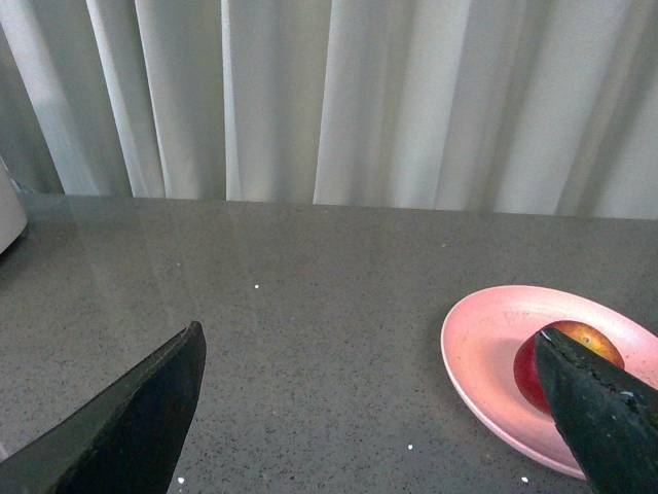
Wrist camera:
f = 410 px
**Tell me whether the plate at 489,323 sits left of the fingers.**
Nope.

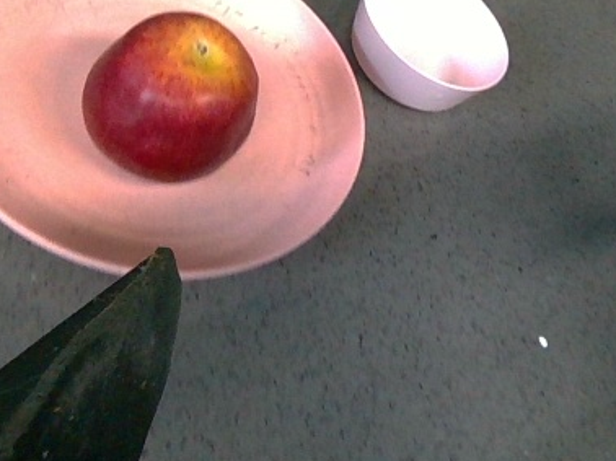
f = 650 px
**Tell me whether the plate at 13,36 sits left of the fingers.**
Yep.

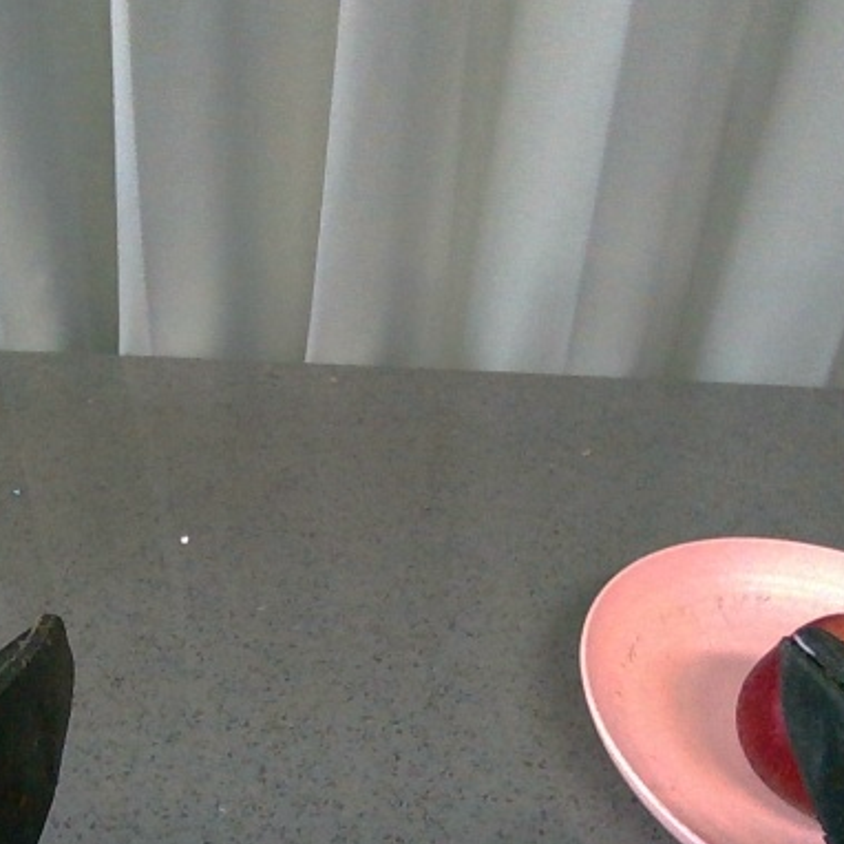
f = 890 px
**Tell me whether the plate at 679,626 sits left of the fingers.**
Nope.

